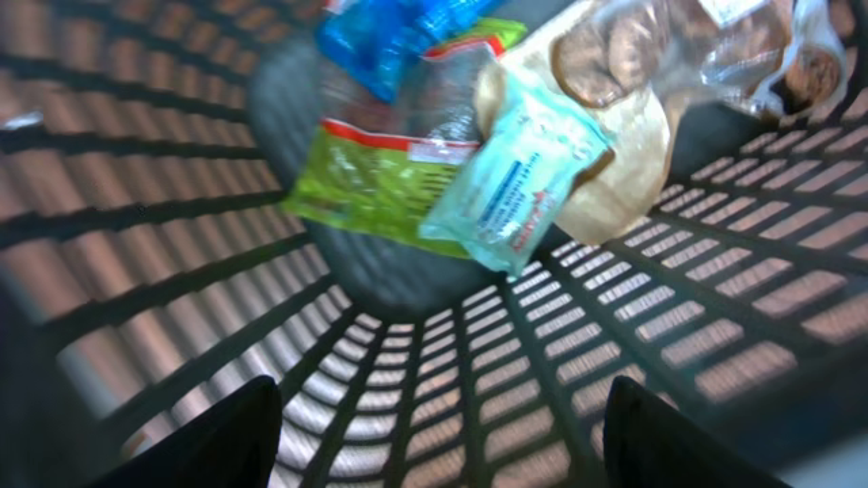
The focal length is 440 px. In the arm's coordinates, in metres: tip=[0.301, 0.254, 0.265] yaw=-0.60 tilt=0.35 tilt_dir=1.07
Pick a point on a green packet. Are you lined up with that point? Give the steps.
Green packet: at (389, 149)
Where the gripper would land: (446, 257)
Gap right in the picture ≈ -0.038 m
Gap up in the picture ≈ 0.075 m
Picture right, in the arm's axes = (cos(yaw), sin(yaw)) = (cos(-0.60), sin(-0.60)) = (0.825, -0.565)
Picture up, in the arm's axes = (-sin(yaw), cos(yaw)) = (0.565, 0.825)
Move = gap right · picture right + gap up · picture up = -0.038 · (0.825, -0.565) + 0.075 · (0.565, 0.825) = (0.011, 0.083) m
Goal = tip + move = (0.301, 0.254) + (0.011, 0.083) = (0.312, 0.337) m
Distance to move = √(0.011² + 0.083²) = 0.084 m
Lined up (within 0.02 m)? 0.084 ≥ 0.02, so no
